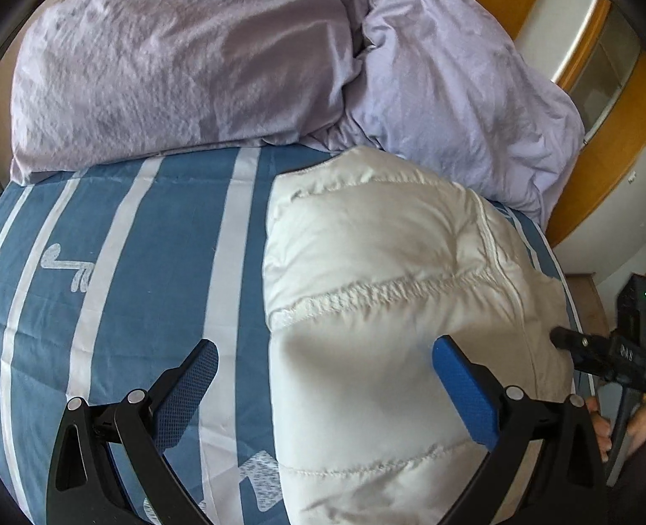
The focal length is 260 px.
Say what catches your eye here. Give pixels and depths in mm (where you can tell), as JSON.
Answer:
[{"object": "lilac duvet", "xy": [452, 98], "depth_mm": 272}, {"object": "white puffer jacket", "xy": [393, 287]}, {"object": "lilac pillow", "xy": [179, 77], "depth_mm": 204}]

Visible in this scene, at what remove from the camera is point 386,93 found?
284mm

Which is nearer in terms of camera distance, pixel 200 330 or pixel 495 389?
pixel 495 389

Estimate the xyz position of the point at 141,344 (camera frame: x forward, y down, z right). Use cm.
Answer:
(15.6, 6.5, -14.2)

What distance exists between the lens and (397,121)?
30.5 cm

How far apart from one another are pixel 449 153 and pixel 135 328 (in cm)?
43.4

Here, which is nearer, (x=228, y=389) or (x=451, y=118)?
(x=228, y=389)

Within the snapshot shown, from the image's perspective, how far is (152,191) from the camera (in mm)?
237

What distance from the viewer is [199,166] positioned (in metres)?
0.272

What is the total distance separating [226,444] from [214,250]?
0.165m

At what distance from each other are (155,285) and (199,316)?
5.2cm

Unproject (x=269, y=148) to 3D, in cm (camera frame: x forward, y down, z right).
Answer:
(31.9, -15.5, -7.2)

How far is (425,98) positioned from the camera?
0.902ft

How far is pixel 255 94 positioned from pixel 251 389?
0.309 m

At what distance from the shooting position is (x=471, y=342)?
0.105 m

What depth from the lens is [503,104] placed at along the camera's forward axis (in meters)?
0.265

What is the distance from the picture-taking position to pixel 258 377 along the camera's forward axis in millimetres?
168

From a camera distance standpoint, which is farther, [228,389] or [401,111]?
[401,111]
